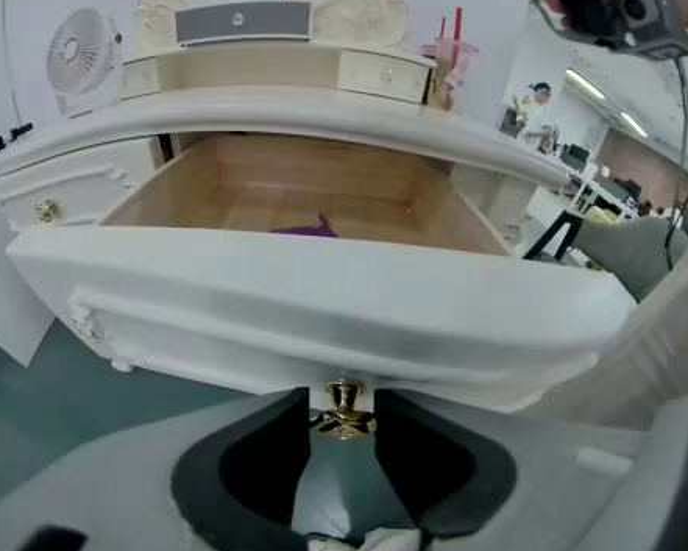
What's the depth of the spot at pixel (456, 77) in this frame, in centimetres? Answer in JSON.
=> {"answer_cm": 35.0}
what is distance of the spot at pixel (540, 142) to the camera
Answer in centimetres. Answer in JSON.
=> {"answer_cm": 239.5}
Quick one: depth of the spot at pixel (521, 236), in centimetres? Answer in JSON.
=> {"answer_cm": 29.8}
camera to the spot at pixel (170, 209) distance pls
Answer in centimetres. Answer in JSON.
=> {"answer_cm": 21.7}
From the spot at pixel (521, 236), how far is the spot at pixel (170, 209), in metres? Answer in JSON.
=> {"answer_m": 0.457}
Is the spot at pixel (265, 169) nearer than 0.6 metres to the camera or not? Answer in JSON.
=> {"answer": true}
